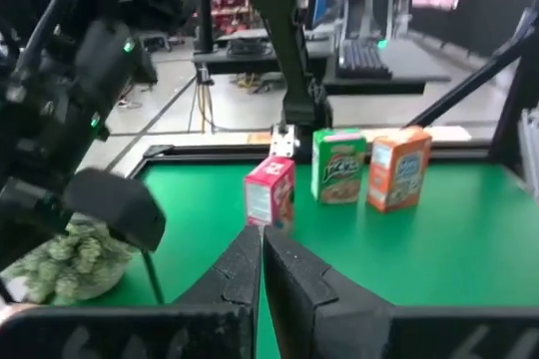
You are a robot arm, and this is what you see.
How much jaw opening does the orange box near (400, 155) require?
Roughly 8.2 cm.
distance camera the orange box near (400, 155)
Roughly 47.1 cm.
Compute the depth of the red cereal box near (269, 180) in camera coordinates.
Roughly 41.1 cm.
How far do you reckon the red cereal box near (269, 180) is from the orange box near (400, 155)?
Roughly 21.1 cm.
